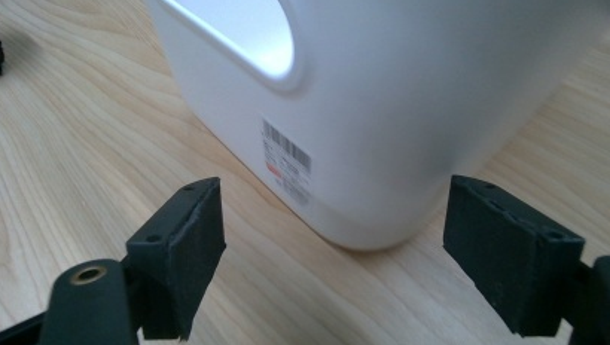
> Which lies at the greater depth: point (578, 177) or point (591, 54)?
Point (591, 54) sits farther back.
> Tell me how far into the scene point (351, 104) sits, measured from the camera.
Around 7.4 cm.
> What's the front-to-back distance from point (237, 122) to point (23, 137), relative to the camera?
Roughly 3.9 cm farther from the camera.
